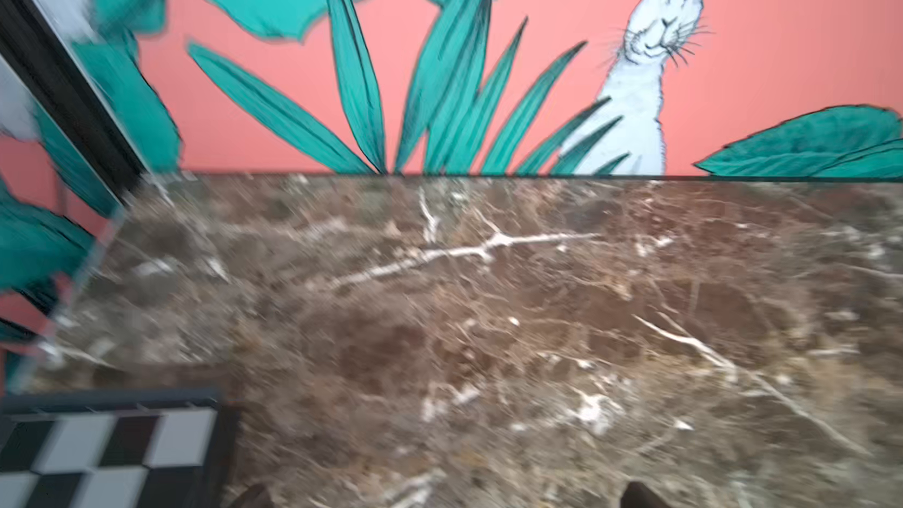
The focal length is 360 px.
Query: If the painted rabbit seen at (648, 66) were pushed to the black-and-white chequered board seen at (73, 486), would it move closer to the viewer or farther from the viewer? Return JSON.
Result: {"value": "closer"}
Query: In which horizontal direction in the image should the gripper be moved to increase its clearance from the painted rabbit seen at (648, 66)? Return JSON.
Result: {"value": "left"}
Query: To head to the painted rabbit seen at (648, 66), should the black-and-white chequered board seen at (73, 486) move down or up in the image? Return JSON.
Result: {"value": "up"}
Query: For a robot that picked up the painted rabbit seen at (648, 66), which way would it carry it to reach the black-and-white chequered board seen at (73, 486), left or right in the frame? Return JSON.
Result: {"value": "left"}
